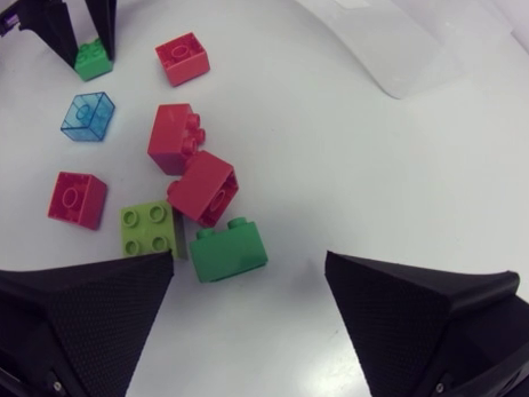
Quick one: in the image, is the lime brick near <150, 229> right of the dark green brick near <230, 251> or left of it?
left

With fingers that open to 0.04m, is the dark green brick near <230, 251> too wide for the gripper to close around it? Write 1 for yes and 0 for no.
0

